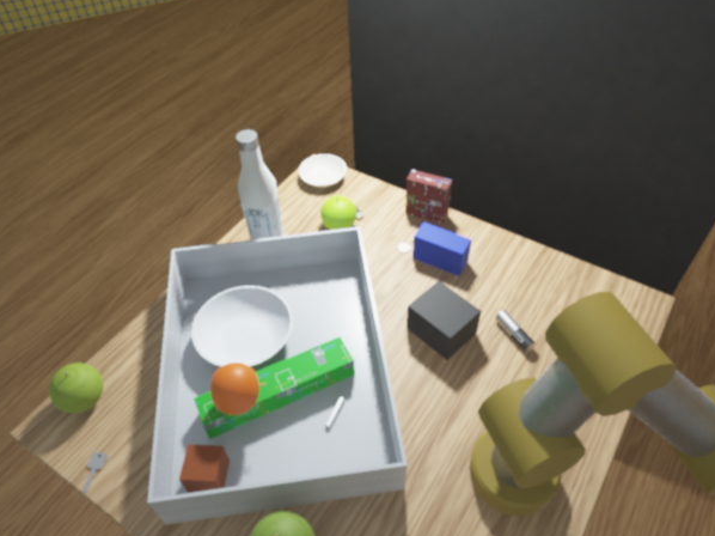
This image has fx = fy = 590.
Which one is farther, camera-wise: the key at <95, 466> or the point at <54, 521>?
Answer: the point at <54, 521>
How far back from the lens is the battery at <515, 330>, in inches?
Answer: around 34.4 inches
distance the battery at <515, 330> and the point at <397, 256>
Report lengths in inches.
Answer: around 9.5 inches
Distance of the box at <283, 384> from the lens, in inches?
Answer: around 31.5 inches
Identify whichever of the point at <390, 30> and the point at <560, 467> lies farther from the camera.
Answer: the point at <390, 30>
Estimate the distance from the camera to the point at <215, 513>. Report lengths in inches.
Answer: around 28.3 inches
depth from camera for the point at <202, 391>
Report lengths in inches.
Answer: around 33.1 inches
